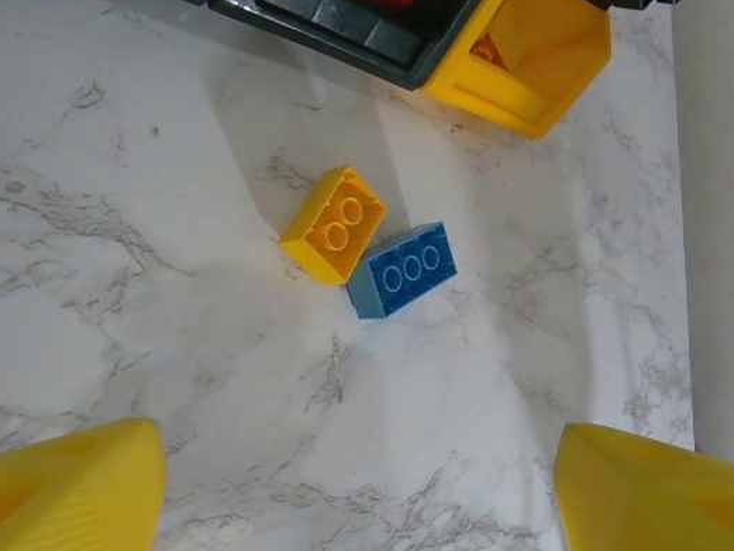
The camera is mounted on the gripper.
Question: how far is the spot at pixel (30, 295) from the spot at pixel (630, 462) in real life
Measure in centimeters. Roughly is fine.
Answer: 19

Question: How far do you reckon the spot at pixel (661, 279) is from the spot at pixel (207, 379) in centimeters? Roughly is fine.
Answer: 52

Question: Where along the depth axis is the spot at pixel (30, 295), counting from the camera in centimeters? Roughly is fine.
Answer: 19

Question: What's the distance from my viewpoint to the spot at pixel (547, 185) in centimeters? Roughly is fine.
Answer: 43

Question: Is it the case that the spot at pixel (630, 462) is closer to the camera than the spot at pixel (612, 262)?
Answer: yes

Question: In the actual world, the spot at pixel (612, 262) is how far from the spot at pixel (337, 333) in centimeters? Roughly is fine.
Answer: 33

Question: Looking at this photo, would you say the spot at pixel (661, 279) is nearer to the camera than the spot at pixel (207, 379)?
Answer: no

